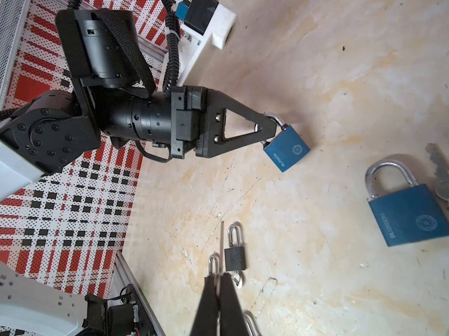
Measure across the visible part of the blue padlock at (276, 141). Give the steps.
Actual size: about 3.8 cm
Edges: (264, 151), (292, 128)
Apparent size = sqrt((292 - 264)^2 + (151 - 128)^2) = 36 px
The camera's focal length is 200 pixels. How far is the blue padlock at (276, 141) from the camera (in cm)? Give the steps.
Distance = focal length * actual size / apparent size = 200 * 3.8 / 36 = 21.1 cm
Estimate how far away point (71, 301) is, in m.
0.389
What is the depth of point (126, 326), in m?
0.458
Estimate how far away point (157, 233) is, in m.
0.512
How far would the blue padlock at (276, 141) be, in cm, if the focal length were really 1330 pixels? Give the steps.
Distance = focal length * actual size / apparent size = 1330 * 3.8 / 36 = 140.4 cm
